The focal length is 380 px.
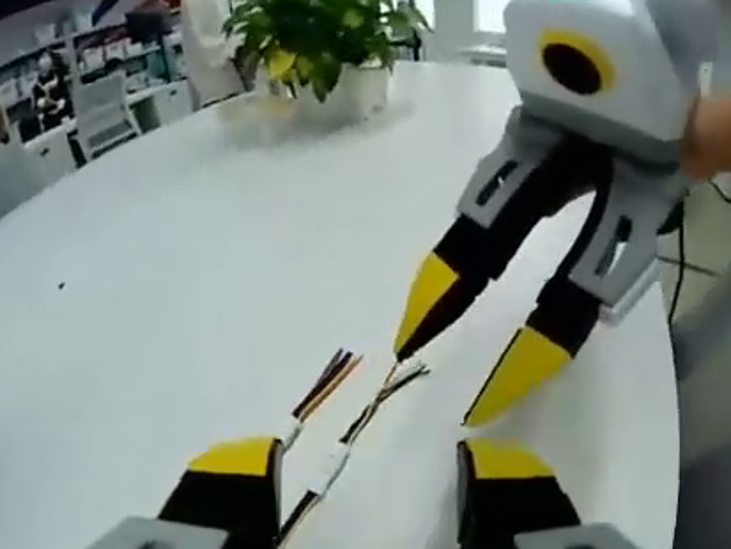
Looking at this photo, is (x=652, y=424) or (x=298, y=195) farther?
(x=298, y=195)

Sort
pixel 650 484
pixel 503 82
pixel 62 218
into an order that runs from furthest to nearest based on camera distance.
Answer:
pixel 503 82
pixel 62 218
pixel 650 484

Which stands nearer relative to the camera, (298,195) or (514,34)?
(514,34)

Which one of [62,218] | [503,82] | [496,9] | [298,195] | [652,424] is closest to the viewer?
[652,424]

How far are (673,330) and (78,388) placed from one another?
495 millimetres

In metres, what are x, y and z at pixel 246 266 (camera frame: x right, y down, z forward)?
(-0.113, -0.007, 0.343)

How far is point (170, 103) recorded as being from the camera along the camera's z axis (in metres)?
2.706

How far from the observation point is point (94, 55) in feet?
9.984

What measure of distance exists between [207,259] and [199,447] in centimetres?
21.0

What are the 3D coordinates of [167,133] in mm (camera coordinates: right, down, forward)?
(-552, -384, 877)

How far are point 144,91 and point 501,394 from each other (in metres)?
3.793

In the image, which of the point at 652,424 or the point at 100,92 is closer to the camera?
the point at 652,424

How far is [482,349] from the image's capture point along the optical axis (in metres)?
0.246

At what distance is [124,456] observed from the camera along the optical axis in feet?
0.608

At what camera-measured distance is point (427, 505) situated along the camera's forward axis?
0.165 metres

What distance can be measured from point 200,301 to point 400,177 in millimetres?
299

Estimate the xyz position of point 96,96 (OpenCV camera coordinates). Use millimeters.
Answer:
(-2215, -1426, 2199)

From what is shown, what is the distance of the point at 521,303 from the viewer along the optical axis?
0.278m

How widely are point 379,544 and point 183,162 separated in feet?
2.289

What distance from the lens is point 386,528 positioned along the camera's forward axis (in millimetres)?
157

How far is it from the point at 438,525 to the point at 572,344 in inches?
4.48

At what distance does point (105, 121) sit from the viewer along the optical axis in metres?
2.352

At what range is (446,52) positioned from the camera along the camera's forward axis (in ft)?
14.326
